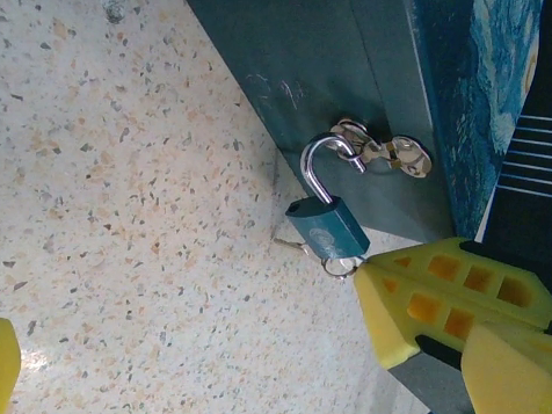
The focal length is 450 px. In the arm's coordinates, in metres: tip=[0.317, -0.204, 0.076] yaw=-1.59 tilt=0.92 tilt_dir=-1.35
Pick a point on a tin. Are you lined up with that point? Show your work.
Tin: at (291, 6)
Spot straight below the gripper: (67, 256)
Gap right in the image ≈ 0.050 m
Gap up in the image ≈ 0.070 m
Image right, in the arm's axes = (cos(yaw), sin(yaw)) = (cos(-1.59), sin(-1.59)) = (-0.019, -1.000)
Image up, in the arm's axes = (-sin(yaw), cos(yaw)) = (1.000, -0.019)
Move = gap right × image right + gap up × image up = 0.050 × (-0.019, -1.000) + 0.070 × (1.000, -0.019) = (0.069, -0.051) m
New position = tip + move = (0.317, -0.204) + (0.069, -0.051) = (0.386, -0.255) m
Length of the move = √(0.069² + (-0.051)²) = 0.086 m
Lined up (within 0.02 m)? 0.086 ≥ 0.02, so no
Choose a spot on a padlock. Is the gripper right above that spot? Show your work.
Padlock: at (329, 224)
Spot straight below the gripper: (67, 256)
Gap right in the image ≈ 0.079 m
Gap up in the image ≈ -0.003 m
Image right, in the arm's axes = (cos(yaw), sin(yaw)) = (cos(-1.59), sin(-1.59)) = (-0.019, -1.000)
Image up, in the arm's axes = (-sin(yaw), cos(yaw)) = (1.000, -0.019)
Move = gap right × image right + gap up × image up = 0.079 × (-0.019, -1.000) + (-0.003) × (1.000, -0.019) = (-0.005, -0.079) m
New position = tip + move = (0.317, -0.204) + (-0.005, -0.079) = (0.312, -0.283) m
Length of the move = √((-0.005)² + (-0.079)²) = 0.079 m
Lined up (within 0.02 m)? 0.079 ≥ 0.02, so no
